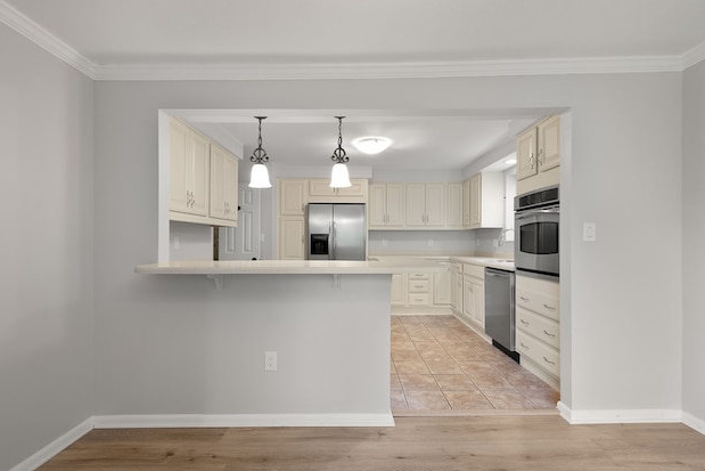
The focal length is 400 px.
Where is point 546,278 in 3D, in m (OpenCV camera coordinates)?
(1.52, 0.34, 3.13)

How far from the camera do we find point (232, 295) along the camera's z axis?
2.54m

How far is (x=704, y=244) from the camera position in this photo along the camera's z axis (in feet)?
7.74

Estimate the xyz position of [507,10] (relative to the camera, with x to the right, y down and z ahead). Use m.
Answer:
(0.74, -1.07, 1.89)

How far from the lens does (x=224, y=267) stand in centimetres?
218

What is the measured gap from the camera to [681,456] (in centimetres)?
215

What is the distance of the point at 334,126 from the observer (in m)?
3.91

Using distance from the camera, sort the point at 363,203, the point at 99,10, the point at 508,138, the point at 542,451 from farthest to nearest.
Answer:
the point at 363,203, the point at 508,138, the point at 542,451, the point at 99,10

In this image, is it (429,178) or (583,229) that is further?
(429,178)

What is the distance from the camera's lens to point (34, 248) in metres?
2.04

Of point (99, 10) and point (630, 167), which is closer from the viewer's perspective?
point (99, 10)

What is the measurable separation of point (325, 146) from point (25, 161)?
10.6 feet

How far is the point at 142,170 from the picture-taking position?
250 centimetres

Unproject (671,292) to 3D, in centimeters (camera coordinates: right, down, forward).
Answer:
(200, 36, 250)

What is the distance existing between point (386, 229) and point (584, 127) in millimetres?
4073

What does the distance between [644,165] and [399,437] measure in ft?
7.43

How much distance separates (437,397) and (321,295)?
1.23m

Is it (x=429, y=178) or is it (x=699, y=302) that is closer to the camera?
(x=699, y=302)

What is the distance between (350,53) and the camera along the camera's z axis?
2310 millimetres

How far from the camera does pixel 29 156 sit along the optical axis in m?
2.00

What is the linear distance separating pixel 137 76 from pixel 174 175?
67cm

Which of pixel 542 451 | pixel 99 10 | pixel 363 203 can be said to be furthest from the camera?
pixel 363 203

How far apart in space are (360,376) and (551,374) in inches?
63.7
